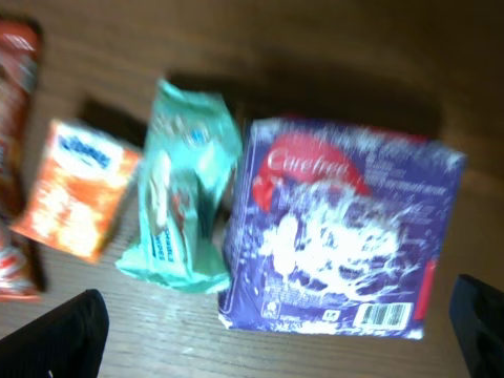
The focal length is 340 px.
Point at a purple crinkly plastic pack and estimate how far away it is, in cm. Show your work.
Position in the image: (345, 190)
Endpoints: (320, 333), (358, 127)
Size in pixels = sqrt((358 - 320)**2 + (333 - 127)**2) = 209 px
Physical size ~ 11.7 cm
Depth = focal length * physical size / size in pixels = 340 * 11.7 / 209 = 19.0 cm
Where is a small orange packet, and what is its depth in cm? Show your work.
Position in the image: (88, 166)
Endpoints: (54, 247), (99, 131)
Size in pixels = sqrt((99 - 54)**2 + (247 - 131)**2) = 124 px
Physical size ~ 7.3 cm
Depth = focal length * physical size / size in pixels = 340 * 7.3 / 124 = 20.0 cm
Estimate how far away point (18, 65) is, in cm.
19.3
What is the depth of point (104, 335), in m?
0.096
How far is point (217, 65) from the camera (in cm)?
21.8
